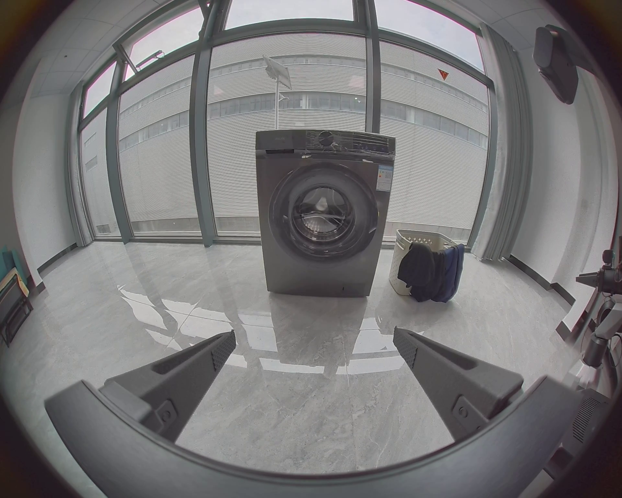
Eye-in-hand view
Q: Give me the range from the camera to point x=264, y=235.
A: 786 mm, roughly.
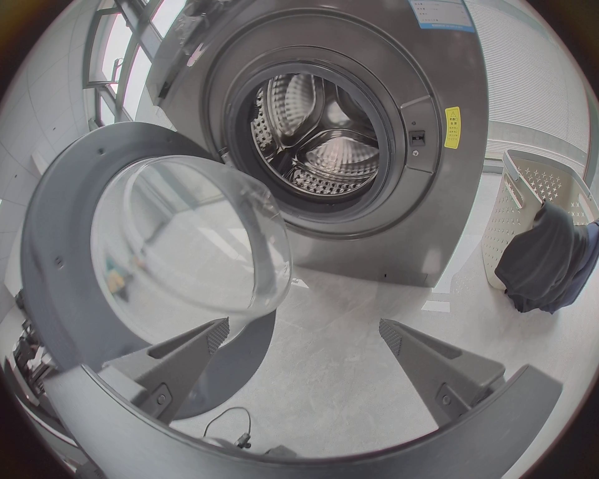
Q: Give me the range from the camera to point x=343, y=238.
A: 397 mm, roughly.
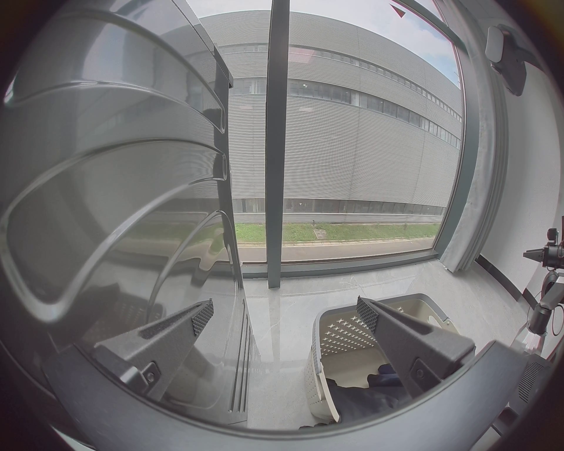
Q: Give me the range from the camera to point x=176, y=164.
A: 114 mm, roughly.
